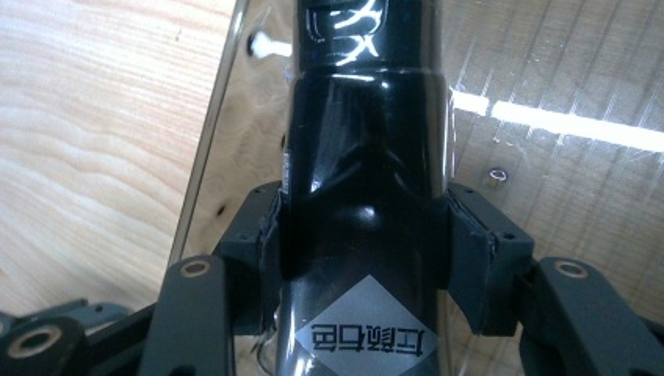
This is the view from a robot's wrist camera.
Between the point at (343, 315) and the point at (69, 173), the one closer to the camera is the point at (343, 315).
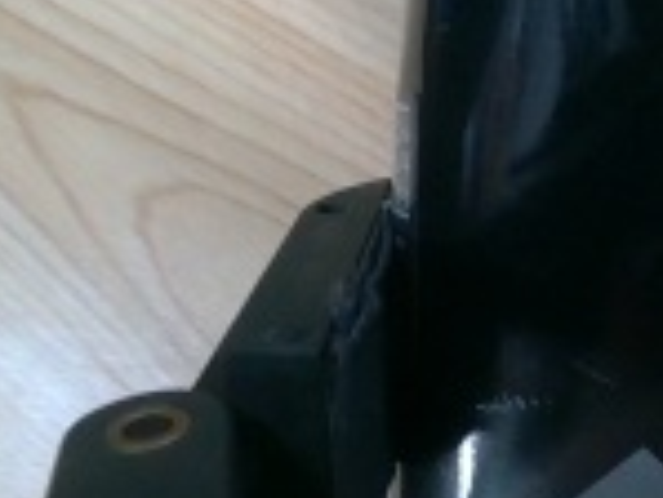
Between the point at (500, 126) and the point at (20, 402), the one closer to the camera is the point at (500, 126).
